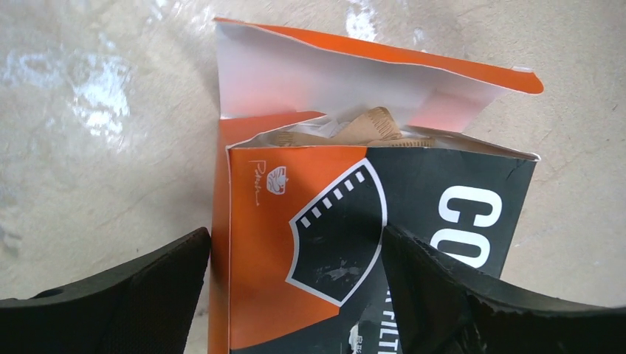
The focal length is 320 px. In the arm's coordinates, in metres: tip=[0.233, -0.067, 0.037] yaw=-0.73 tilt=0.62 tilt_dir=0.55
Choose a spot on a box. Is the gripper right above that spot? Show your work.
Box: at (310, 243)
Going straight down, the gripper lands at: (301, 231)
Offset right in the image ≈ 0.001 m
Offset up in the image ≈ 0.000 m
Image right, in the arm's axes = (cos(yaw), sin(yaw)) = (cos(-0.73), sin(-0.73)) = (0.745, -0.667)
Image up, in the arm's axes = (-sin(yaw), cos(yaw)) = (0.667, 0.745)
Move = offset right * image right + offset up * image up = 0.001 * (0.745, -0.667) + 0.000 * (0.667, 0.745) = (0.001, -0.001) m
Goal = tip + move = (0.233, -0.067) + (0.001, -0.001) = (0.234, -0.068) m
Length of the move = sqrt(0.001^2 + (-0.001)^2) = 0.001 m
Lined up (within 0.02 m)? 0.001 < 0.02, so yes
